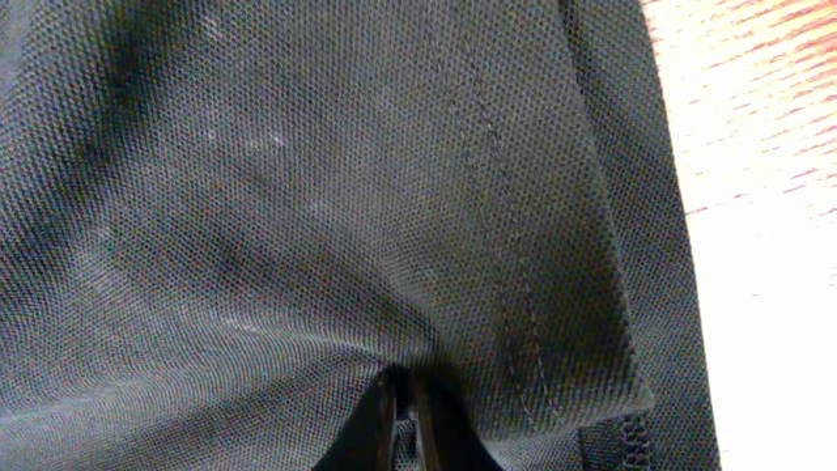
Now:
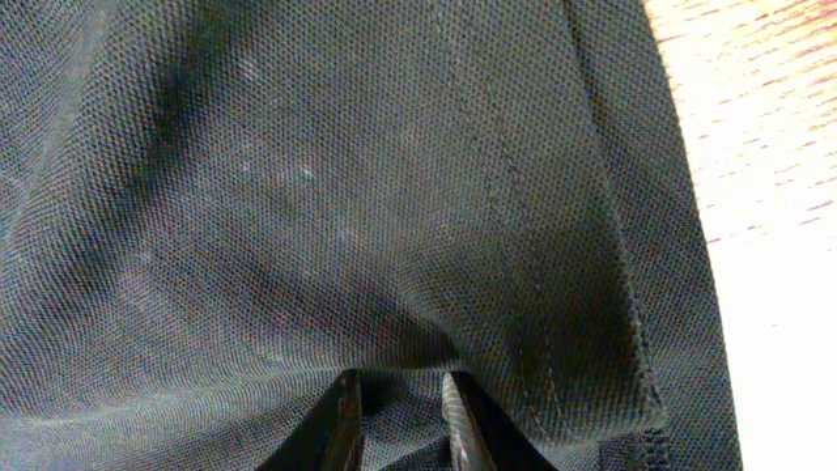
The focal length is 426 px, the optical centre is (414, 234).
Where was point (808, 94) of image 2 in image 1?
[797, 59]
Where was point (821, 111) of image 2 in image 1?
[809, 77]
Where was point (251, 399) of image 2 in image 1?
[225, 382]
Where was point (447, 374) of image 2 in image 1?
moved
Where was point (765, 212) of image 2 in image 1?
[751, 180]
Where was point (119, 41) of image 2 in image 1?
out of view
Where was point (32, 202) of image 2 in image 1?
out of view
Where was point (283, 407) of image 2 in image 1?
[261, 386]
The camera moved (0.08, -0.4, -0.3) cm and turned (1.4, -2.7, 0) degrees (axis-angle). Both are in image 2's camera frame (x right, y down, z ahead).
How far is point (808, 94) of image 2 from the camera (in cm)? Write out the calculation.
In image 1: (797, 59)
Lens distortion: small
With the camera's turn undone = (797, 59) rotated by (-1.4, 2.7, 0) degrees = (831, 63)
Parallax in y = 63 − 94 = -31 px
Pixels from centre = 63 − 234 = -171 px
Depth = (focal length × move down − pixels from centre × move ahead) ÷ parallax = (426 × (-0.4) − (-171) × (-0.3)) ÷ (-31) = (-170.4 − 51.3) ÷ (-31) = -221.7 ÷ (-31) = 7.2 cm
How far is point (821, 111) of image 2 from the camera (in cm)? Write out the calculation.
In image 1: (809, 77)
Lens distortion: small
With the camera's turn undone = (809, 77) rotated by (-1.4, 2.7, 0) degrees = (844, 82)
Parallax in y = 82 − 111 = -29 px
Pixels from centre = 82 − 234 = -152 px
Depth = (focal length × move down − pixels from centre × move ahead) ÷ parallax = (426 × (-0.4) − (-152) × (-0.3)) ÷ (-29) = (-170.4 − 45.6) ÷ (-29) = -216 ÷ (-29) = 7.4 cm
